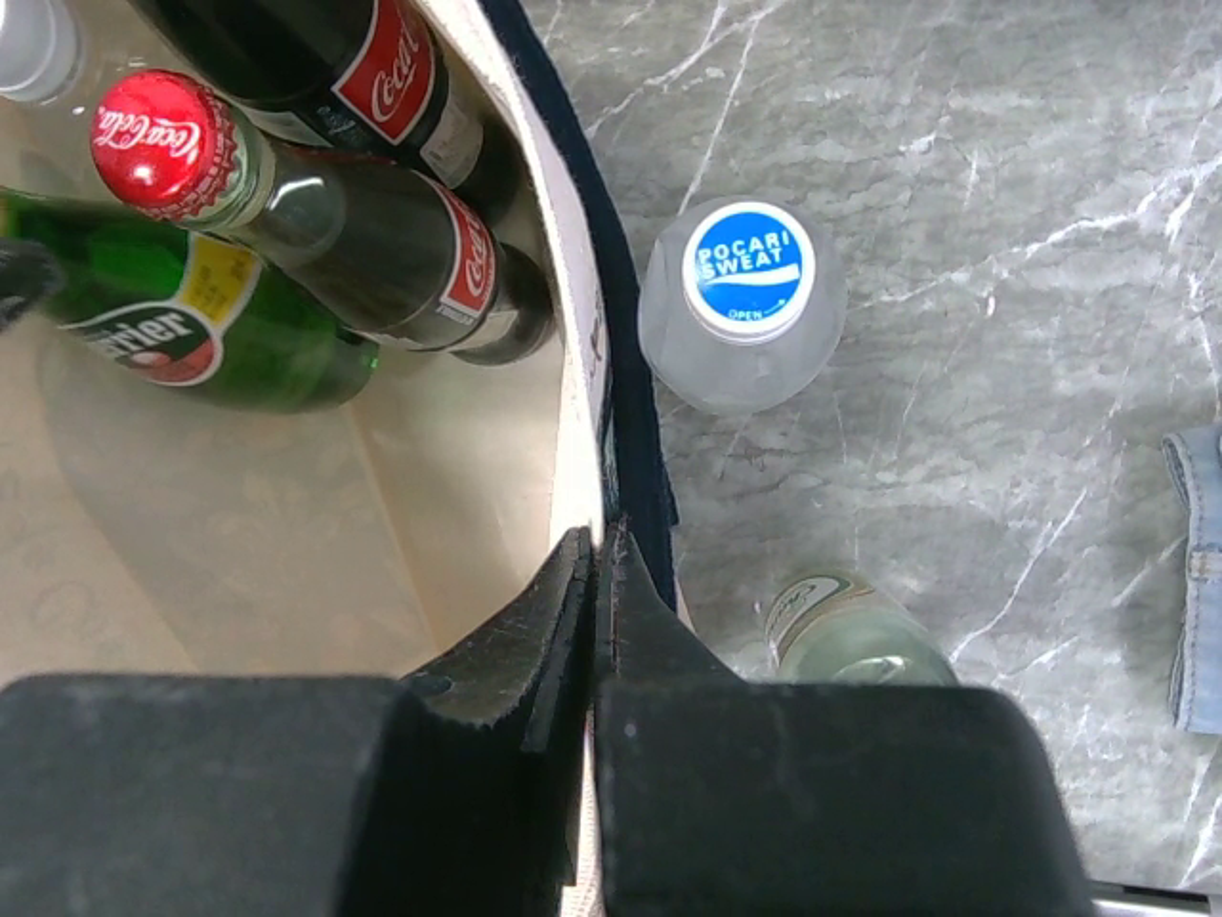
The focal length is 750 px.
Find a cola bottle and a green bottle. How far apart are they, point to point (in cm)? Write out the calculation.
Cola bottle: pixel (392, 253), depth ≈ 21.2 cm
Green bottle: pixel (167, 300), depth ≈ 22.2 cm
Difference across the image ≈ 7.2 cm
Depth difference = 22.2 − 21.2 = 1.0 cm
Distance = √(difference across the image² + depth difference²) = √(7.2² + 1.0²) = 7.3 cm
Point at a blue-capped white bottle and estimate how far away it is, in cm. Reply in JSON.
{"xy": [745, 295], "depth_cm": 16.8}
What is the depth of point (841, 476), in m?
0.370
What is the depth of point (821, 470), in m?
0.371
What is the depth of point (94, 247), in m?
0.205
